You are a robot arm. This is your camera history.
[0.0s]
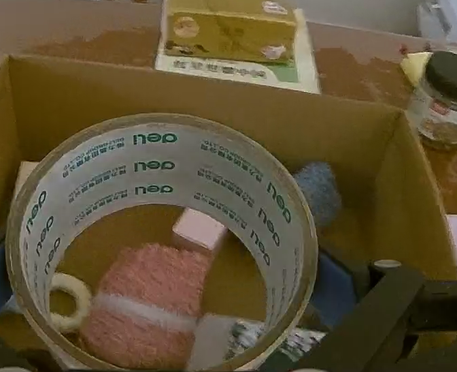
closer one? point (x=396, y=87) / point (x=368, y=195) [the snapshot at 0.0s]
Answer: Point (x=368, y=195).
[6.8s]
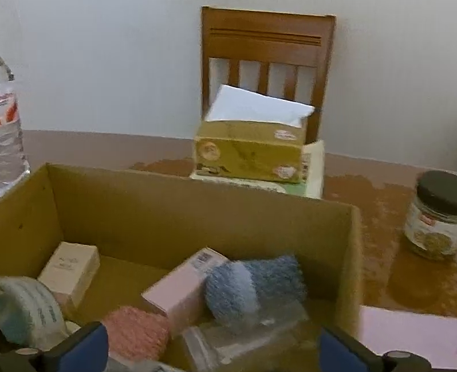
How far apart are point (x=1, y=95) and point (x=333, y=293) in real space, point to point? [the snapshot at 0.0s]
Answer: About 28.6 cm.
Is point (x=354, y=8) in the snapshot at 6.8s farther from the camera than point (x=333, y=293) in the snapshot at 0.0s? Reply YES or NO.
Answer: YES.
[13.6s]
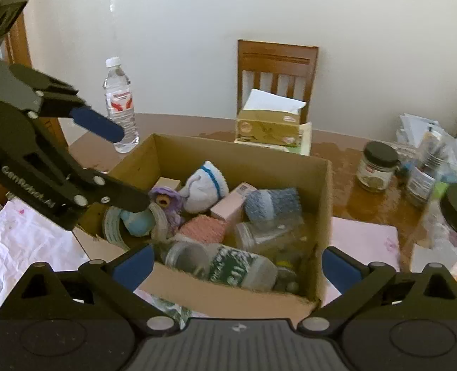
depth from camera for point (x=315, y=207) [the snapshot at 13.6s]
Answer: About 40.0 cm.
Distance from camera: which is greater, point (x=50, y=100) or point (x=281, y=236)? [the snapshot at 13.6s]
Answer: Point (x=281, y=236).
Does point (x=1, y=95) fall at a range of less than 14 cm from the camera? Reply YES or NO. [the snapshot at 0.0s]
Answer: NO.
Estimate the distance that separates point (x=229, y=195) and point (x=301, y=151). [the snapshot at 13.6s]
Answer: About 21.6 cm.
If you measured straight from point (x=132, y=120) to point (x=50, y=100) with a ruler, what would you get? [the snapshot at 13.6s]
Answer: About 41.8 cm.
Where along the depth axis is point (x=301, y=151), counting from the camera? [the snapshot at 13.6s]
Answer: About 52.8 cm.
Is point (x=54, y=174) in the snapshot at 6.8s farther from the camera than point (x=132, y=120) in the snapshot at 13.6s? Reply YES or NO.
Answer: NO.
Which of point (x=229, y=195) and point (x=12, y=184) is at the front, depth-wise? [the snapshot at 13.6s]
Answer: Point (x=12, y=184).
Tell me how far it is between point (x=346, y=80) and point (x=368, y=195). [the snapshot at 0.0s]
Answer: About 20.8 cm.
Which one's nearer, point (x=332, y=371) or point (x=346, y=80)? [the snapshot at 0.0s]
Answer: Point (x=332, y=371).
